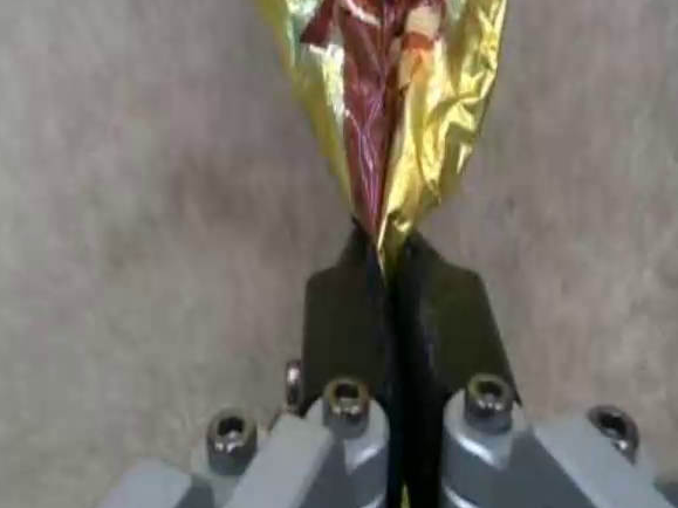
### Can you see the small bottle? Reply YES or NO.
NO

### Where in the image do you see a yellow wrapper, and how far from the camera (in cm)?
(388, 14), 12.4 centimeters

